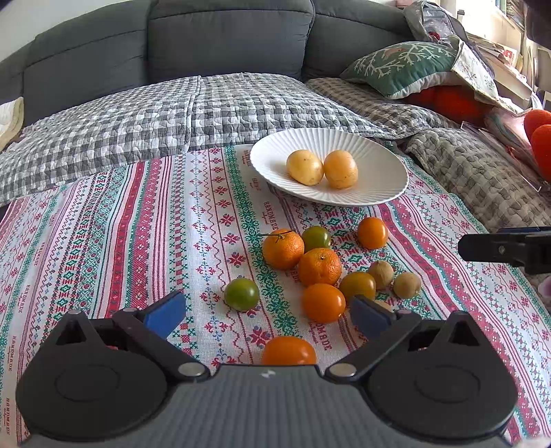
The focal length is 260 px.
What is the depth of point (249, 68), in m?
0.74
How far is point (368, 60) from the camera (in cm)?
56.2
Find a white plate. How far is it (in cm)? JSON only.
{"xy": [381, 173], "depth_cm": 32.5}
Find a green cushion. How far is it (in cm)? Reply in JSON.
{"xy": [398, 70], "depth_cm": 46.3}
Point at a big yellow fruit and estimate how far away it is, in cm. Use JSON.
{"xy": [305, 167], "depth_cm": 30.2}
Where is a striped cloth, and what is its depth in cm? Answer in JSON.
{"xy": [102, 243], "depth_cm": 25.2}
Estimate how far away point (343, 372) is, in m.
0.06
